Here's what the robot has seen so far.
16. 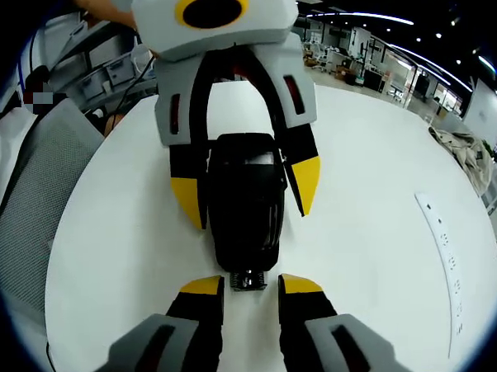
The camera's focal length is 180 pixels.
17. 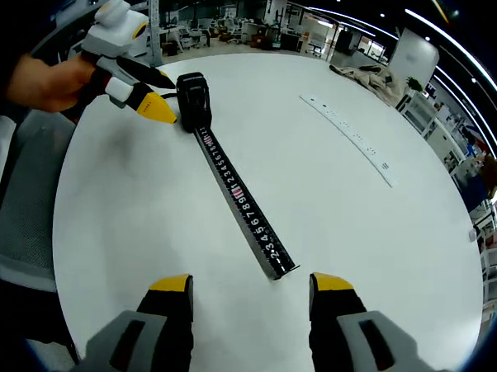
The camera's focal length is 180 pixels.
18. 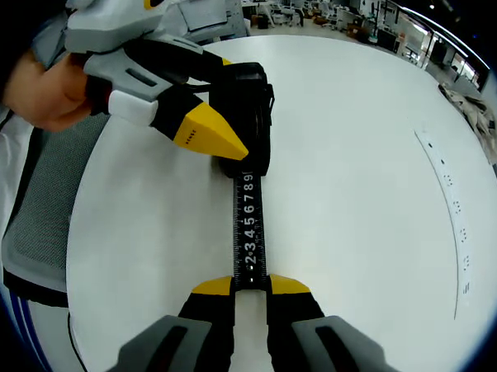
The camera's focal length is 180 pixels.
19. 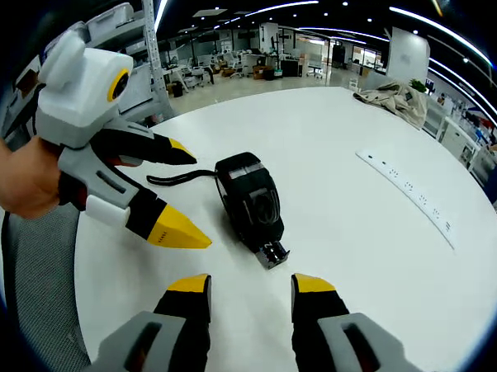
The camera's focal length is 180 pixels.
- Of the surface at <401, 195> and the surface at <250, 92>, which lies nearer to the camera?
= surface at <401, 195>
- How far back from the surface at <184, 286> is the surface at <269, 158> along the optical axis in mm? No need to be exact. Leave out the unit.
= 219
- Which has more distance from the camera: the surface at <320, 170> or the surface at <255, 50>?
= surface at <255, 50>
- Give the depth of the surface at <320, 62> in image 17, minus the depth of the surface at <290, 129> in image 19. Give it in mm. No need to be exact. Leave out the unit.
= 322
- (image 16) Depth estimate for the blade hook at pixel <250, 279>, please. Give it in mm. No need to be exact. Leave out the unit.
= 107
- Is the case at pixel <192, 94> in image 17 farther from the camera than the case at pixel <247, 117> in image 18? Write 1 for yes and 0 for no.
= 1
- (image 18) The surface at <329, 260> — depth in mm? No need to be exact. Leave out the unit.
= 120
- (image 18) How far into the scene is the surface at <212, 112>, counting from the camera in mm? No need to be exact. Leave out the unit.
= 99
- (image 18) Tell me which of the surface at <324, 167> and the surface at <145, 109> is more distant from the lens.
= surface at <324, 167>
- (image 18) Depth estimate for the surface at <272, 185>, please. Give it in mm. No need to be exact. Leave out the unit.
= 156
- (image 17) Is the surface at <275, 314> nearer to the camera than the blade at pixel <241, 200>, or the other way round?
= surface at <275, 314>
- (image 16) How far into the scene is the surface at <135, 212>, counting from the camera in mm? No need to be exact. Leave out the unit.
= 168
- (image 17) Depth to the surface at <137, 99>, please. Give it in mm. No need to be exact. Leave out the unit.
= 149
